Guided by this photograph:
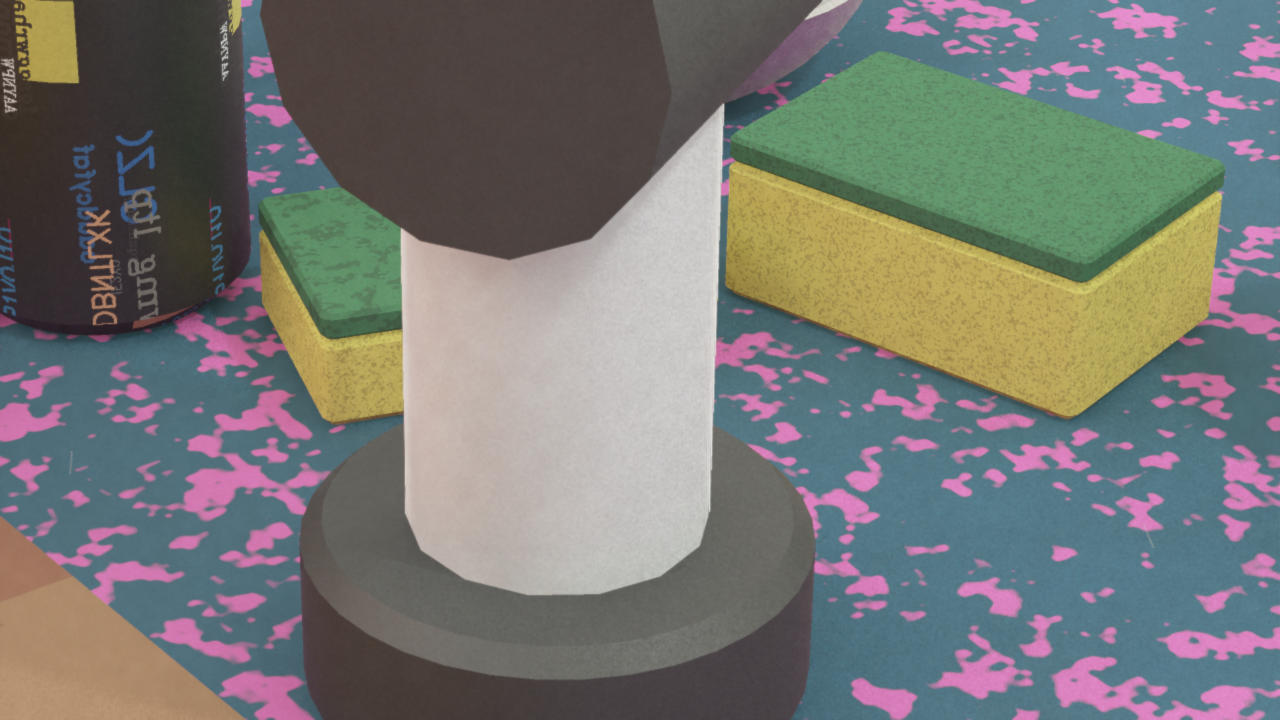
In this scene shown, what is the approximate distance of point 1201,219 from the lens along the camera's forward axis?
0.726 metres

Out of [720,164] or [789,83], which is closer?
[720,164]

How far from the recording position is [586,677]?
572mm

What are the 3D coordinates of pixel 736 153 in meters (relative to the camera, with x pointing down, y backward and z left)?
(-0.044, -0.736, -0.021)

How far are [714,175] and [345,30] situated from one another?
7.1 cm

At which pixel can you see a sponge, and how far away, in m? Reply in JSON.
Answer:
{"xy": [973, 230], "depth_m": 0.703}

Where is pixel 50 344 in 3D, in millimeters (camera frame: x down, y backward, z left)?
(-3, -729, 126)

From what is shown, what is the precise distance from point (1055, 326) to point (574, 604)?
158 millimetres

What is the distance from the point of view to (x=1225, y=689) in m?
0.627

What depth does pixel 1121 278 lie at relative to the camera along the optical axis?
2.308 ft

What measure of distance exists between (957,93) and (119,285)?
188mm

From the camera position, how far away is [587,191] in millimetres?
529

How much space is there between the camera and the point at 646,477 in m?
0.581

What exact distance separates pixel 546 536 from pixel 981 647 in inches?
3.95

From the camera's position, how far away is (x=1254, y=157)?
0.819m

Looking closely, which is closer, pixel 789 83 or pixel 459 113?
pixel 459 113

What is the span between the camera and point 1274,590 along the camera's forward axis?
656 millimetres
